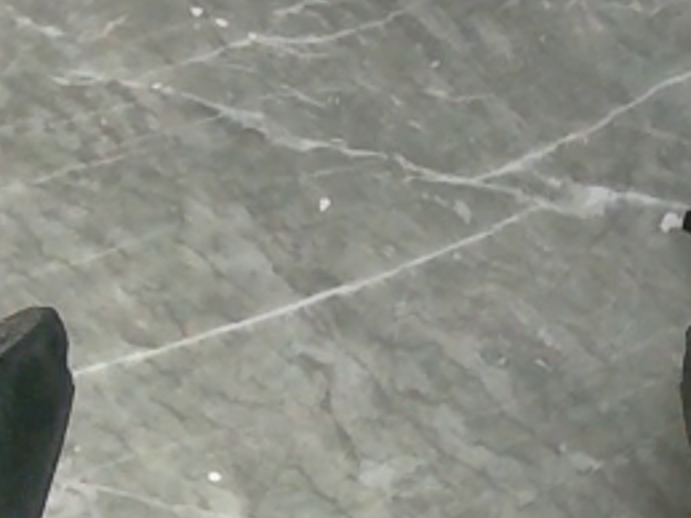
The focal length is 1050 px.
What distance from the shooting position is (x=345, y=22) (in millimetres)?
422

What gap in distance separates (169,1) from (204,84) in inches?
1.48

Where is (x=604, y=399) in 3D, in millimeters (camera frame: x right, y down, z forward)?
(99, 53, 398)

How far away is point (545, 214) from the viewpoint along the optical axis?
413 millimetres

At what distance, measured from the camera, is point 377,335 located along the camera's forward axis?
1.295ft

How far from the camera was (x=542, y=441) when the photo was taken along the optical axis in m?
0.392

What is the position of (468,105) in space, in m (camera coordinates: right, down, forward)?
(0.050, -0.062, 0.420)

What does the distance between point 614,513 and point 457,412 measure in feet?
0.229

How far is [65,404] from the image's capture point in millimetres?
152

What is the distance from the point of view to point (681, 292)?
0.412 meters

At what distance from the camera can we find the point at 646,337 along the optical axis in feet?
1.331

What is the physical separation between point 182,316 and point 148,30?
0.374ft

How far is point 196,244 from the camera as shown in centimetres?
39.5

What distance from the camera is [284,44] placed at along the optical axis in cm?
41.8

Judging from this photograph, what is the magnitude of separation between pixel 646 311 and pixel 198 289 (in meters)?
0.173

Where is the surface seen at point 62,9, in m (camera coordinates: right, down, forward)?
(-0.109, -0.097, 0.411)

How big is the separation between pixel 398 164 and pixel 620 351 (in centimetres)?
11.3
